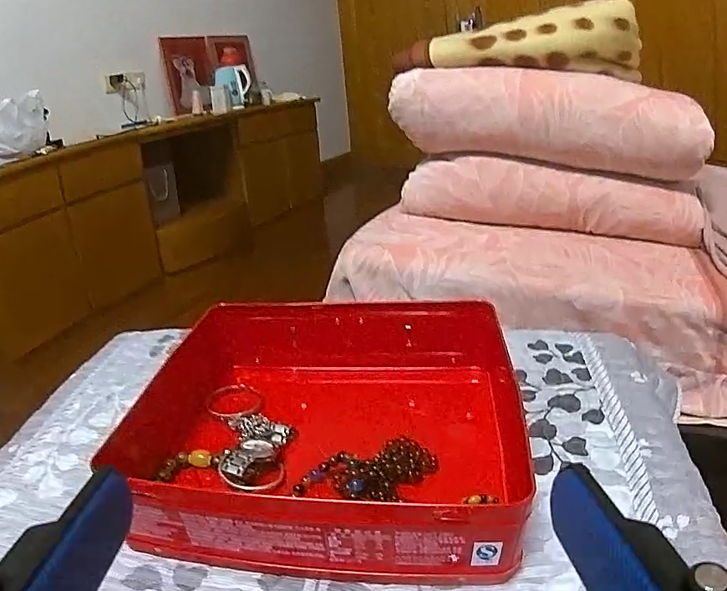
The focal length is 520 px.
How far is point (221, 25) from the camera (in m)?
2.65

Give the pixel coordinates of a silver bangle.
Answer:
(235, 403)

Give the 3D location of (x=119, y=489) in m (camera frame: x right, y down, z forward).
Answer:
(-0.052, 0.041, 0.095)

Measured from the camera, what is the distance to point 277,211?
2640 mm

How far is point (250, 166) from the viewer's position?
2.38 metres

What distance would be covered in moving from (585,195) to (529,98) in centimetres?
20.6

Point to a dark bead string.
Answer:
(383,464)

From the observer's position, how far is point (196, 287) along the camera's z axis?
6.375 ft

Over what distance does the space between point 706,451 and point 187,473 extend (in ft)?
2.54

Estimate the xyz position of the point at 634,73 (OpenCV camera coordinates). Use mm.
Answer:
(568, -472, 897)

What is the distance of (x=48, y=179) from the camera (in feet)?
4.70

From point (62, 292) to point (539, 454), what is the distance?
5.491 ft

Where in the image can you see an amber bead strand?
[189,461]

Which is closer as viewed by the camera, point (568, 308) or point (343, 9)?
point (568, 308)

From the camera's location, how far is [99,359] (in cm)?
50.6

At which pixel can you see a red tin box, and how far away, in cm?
[325,547], 24.2 cm

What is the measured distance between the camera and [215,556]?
257 millimetres

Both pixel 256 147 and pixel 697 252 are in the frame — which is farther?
pixel 256 147

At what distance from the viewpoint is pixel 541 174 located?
91.7 centimetres

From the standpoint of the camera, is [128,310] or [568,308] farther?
[128,310]

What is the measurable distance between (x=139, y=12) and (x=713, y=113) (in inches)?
129.38
